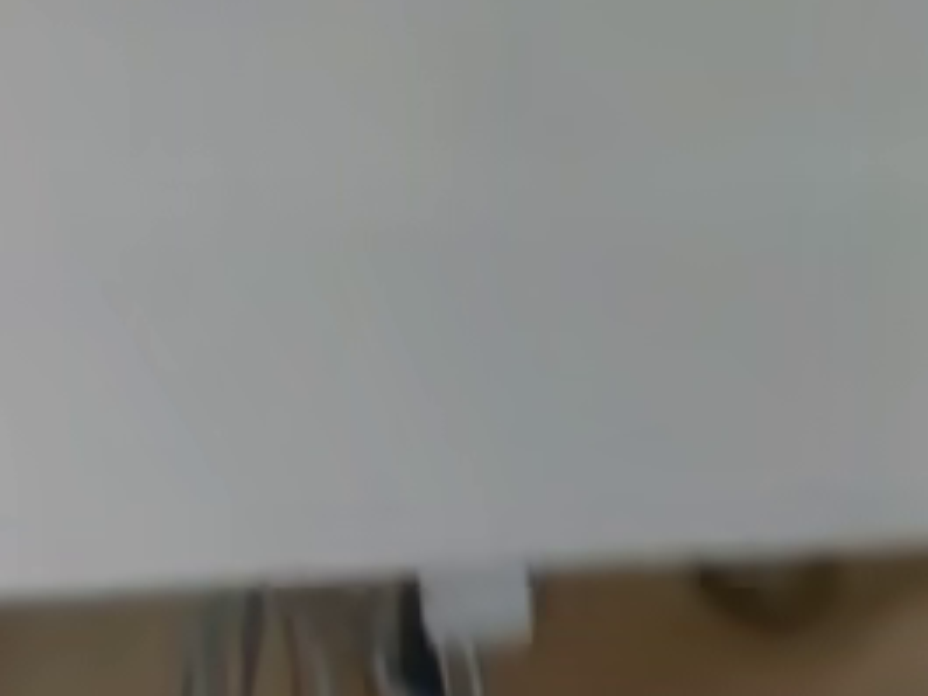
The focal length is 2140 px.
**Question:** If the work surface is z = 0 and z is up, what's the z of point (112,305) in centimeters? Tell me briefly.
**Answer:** It's 0.0 centimetres up.

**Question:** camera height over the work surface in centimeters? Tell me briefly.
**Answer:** It's 46.2 centimetres up.

